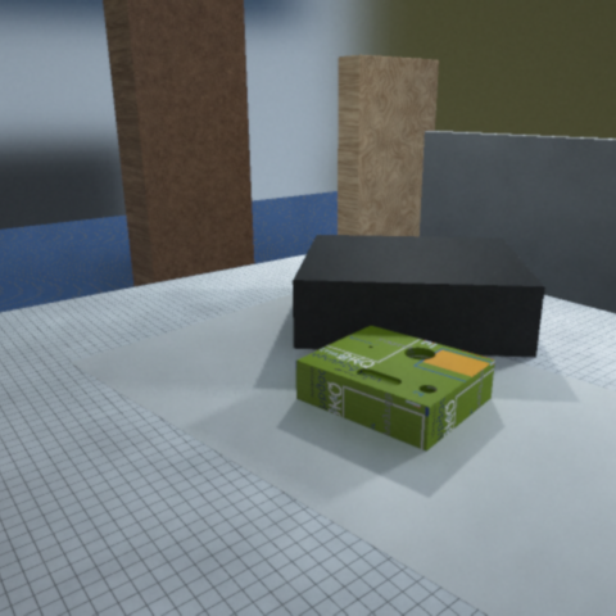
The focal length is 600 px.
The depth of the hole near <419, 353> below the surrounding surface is 0.4 inches.
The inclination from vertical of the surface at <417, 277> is 89 deg.
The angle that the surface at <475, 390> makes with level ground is 90 deg.
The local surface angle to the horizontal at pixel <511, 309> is 90 deg.
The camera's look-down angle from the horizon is 19 deg.
